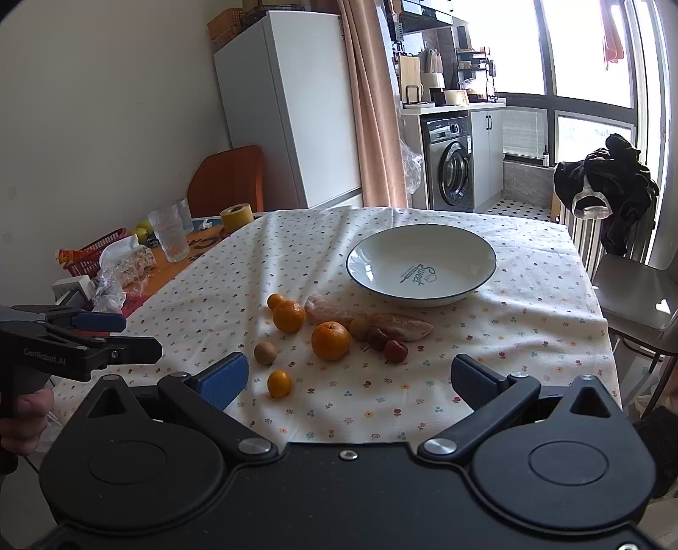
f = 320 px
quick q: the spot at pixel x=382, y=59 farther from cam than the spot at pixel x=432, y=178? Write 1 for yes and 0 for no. 0
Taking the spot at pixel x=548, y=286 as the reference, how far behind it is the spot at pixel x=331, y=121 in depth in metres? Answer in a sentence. The difference in camera distance, the spot at pixel x=331, y=121 minus the spot at pixel x=548, y=286, is 0.85 m.
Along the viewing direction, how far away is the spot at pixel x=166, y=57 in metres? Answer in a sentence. Measured from the camera, the spot at pixel x=166, y=57 is 1.06 m away.
